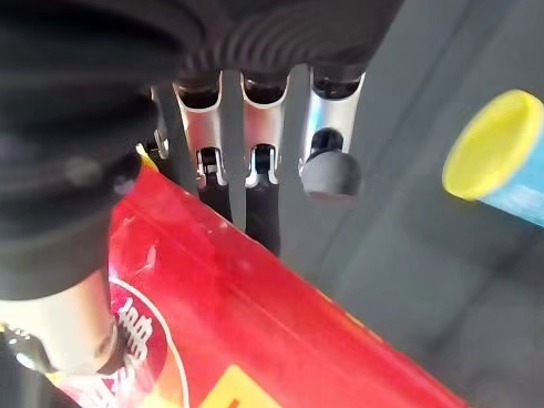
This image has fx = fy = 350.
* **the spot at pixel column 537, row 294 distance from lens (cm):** 44.8
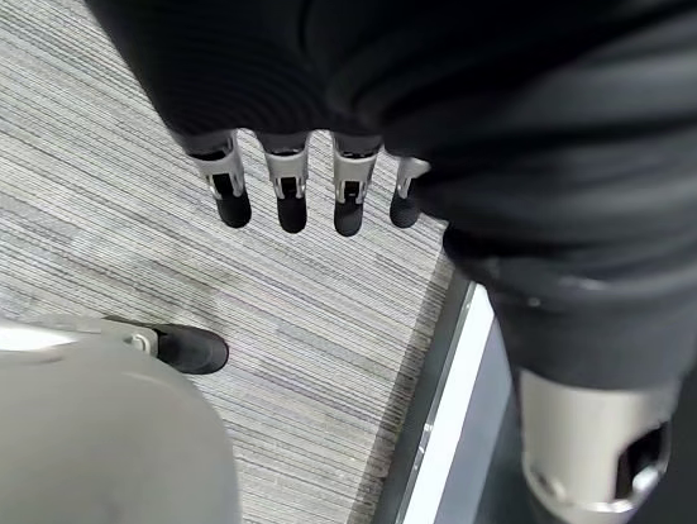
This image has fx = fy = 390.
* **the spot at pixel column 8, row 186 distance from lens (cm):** 51.8
